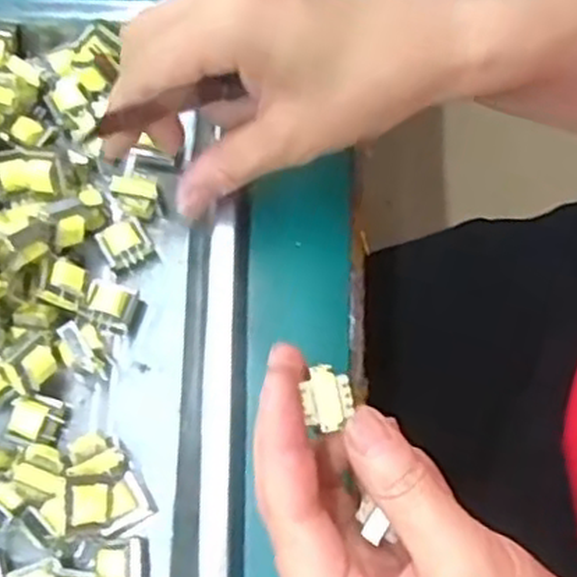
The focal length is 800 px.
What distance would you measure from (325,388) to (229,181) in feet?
0.340

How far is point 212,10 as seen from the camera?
10.88 inches

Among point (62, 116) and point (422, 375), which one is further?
point (422, 375)

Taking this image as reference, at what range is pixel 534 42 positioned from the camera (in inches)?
11.13

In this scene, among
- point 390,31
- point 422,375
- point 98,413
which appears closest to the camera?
point 390,31

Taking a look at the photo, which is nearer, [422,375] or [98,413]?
[98,413]

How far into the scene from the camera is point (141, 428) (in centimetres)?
33.1

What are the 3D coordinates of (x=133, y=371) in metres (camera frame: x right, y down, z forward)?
(-0.062, 0.033, 0.333)

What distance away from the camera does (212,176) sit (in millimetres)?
313

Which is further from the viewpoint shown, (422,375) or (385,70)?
(422,375)

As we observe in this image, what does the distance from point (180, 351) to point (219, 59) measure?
0.399ft

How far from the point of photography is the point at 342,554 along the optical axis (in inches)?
9.53

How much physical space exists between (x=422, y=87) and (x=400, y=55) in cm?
1.4

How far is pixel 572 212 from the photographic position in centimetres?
51.8

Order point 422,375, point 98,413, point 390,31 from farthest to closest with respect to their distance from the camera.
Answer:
1. point 422,375
2. point 98,413
3. point 390,31

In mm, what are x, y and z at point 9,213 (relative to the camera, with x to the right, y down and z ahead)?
(-111, -31, 335)

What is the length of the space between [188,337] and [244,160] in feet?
0.266

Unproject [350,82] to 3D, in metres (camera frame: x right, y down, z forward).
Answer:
(0.022, -0.073, 0.280)

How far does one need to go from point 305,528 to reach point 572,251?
0.971ft

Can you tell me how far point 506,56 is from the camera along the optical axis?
0.282 m

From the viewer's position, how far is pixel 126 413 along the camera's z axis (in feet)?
1.087

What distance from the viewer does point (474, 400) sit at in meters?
0.431

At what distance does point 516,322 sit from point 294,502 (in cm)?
24.4
